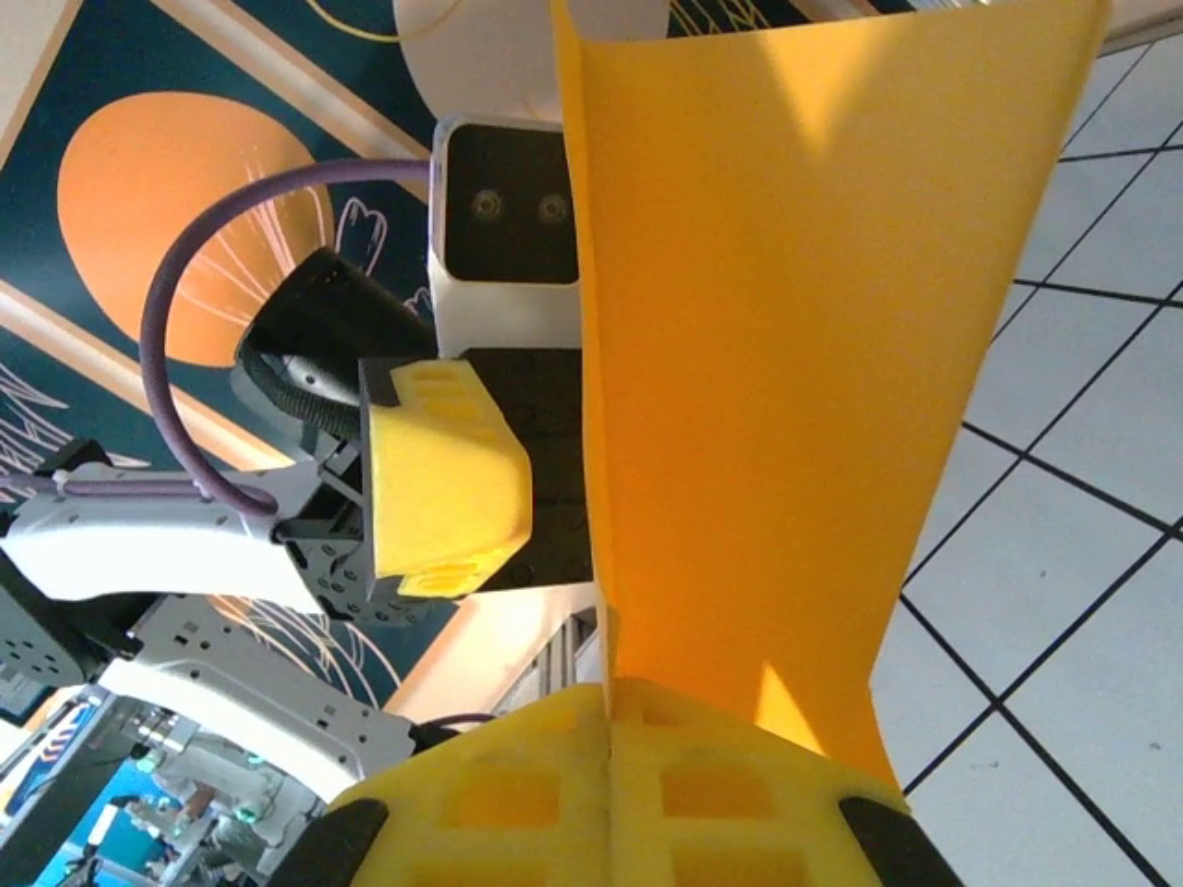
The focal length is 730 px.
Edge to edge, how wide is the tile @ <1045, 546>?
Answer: The physical width of the tile @ <1045, 546> comes out to 3.7 inches.
